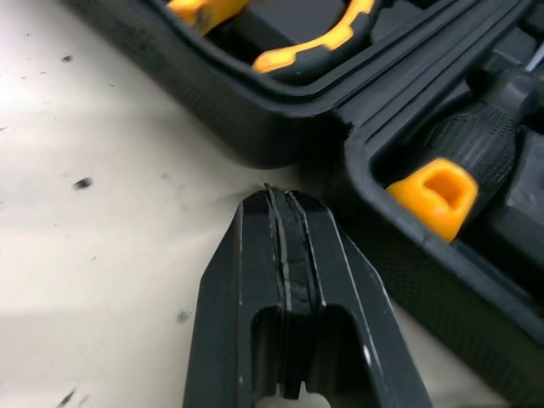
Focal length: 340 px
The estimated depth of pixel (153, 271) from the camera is 3 inches.
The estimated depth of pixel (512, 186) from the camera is 4 inches.
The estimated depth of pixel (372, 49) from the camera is 4 inches.
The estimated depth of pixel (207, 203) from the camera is 4 inches.
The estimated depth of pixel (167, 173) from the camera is 4 inches.
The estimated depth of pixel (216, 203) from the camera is 4 inches.
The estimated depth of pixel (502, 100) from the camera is 4 inches.
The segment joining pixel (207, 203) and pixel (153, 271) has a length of 1 inch.
